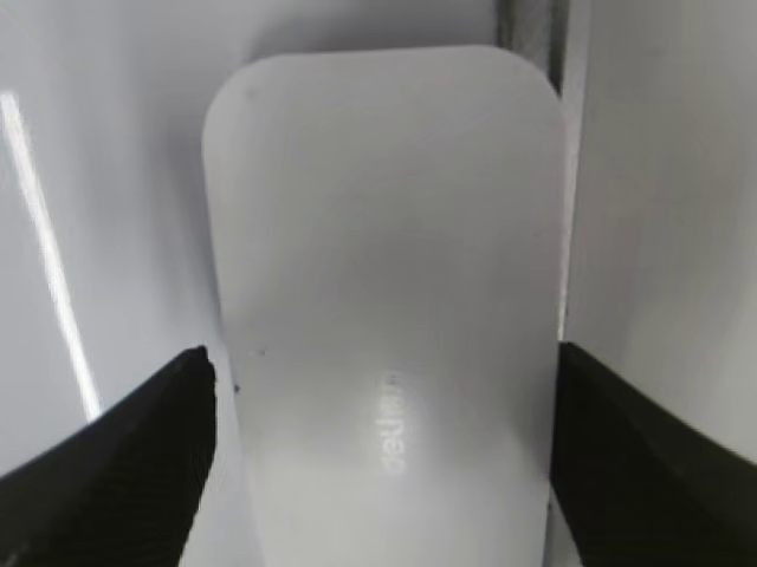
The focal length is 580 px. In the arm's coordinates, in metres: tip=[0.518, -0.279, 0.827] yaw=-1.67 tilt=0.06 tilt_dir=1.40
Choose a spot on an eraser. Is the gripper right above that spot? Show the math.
Eraser: at (385, 295)
Where the gripper would land: (375, 383)
Error right in the image ≈ 0.001 m
Error up in the image ≈ 0.026 m
Image right, in the arm's axes = (cos(yaw), sin(yaw)) = (cos(-1.67), sin(-1.67)) = (-0.099, -0.995)
Image up, in the arm's axes = (-sin(yaw), cos(yaw)) = (0.995, -0.099)
Move = error right * image right + error up * image up = 0.001 * (-0.099, -0.995) + 0.026 * (0.995, -0.099) = (0.026, -0.004) m
Goal = tip + move = (0.518, -0.279) + (0.026, -0.004) = (0.544, -0.283) m
Distance to move = sqrt(0.026^2 + (-0.004)^2) = 0.026 m
Lined up (within 0.02 m)? 0.026 >= 0.02, so no
